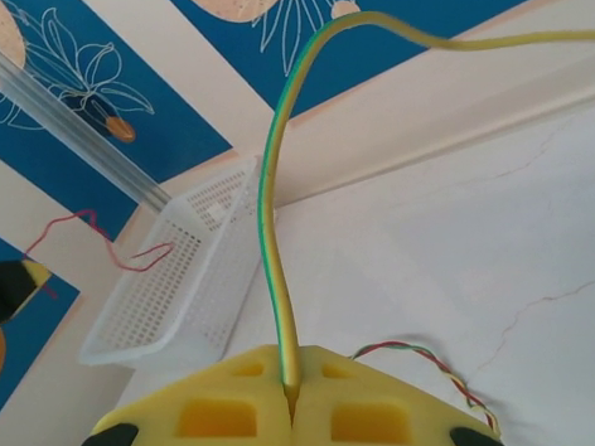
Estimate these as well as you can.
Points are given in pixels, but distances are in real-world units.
measured distance the point at (x=526, y=391) to the point at (x=300, y=146) ... 48 centimeters
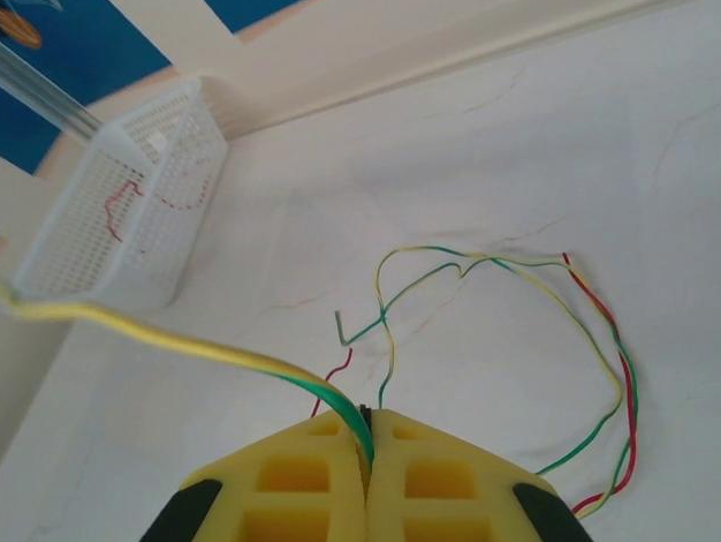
measured distance the point at (x=143, y=61) to the point at (x=88, y=299) ... 37 centimeters
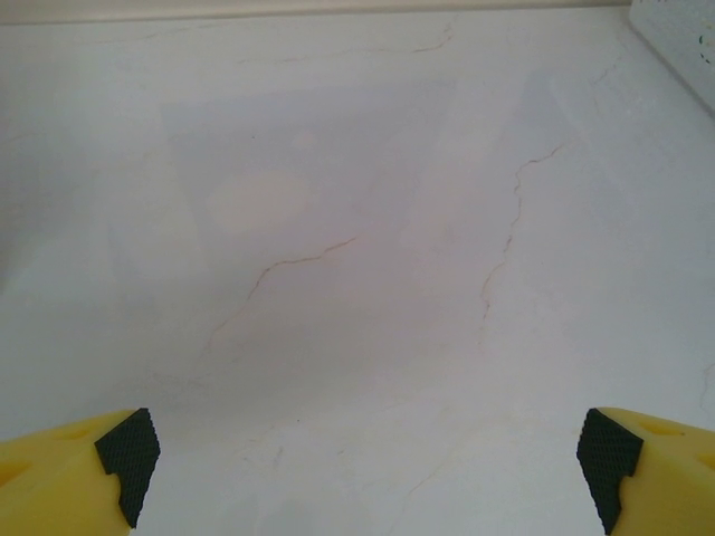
measured distance the point at (x=124, y=470) to the point at (x=178, y=409) ... 18 centimeters
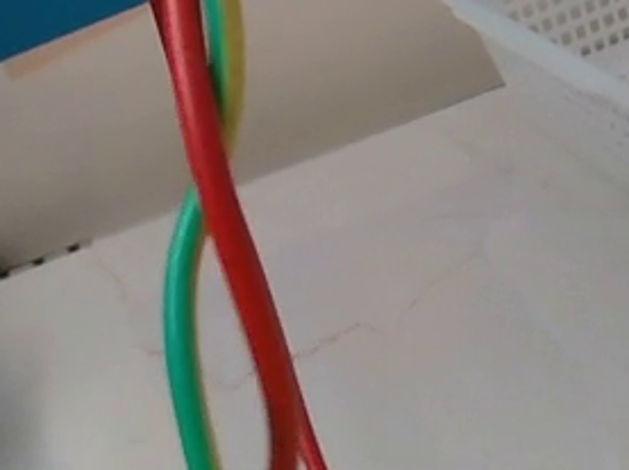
measured distance the point at (x=555, y=66) to the point at (x=550, y=255) ... 10 centimeters
